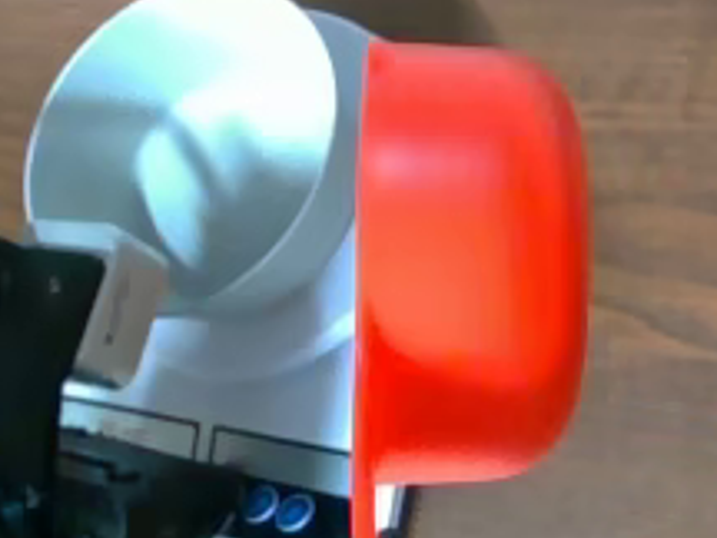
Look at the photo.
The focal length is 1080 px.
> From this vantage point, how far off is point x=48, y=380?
Roughly 286 millimeters.
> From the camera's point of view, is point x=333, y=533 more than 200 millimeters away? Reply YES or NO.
YES
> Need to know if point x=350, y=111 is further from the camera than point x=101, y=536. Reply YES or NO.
YES
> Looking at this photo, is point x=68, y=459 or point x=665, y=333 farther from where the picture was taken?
I'd go with point x=665, y=333.
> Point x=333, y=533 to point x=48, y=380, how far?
Roughly 123 millimeters.
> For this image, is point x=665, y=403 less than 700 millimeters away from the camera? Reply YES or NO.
YES
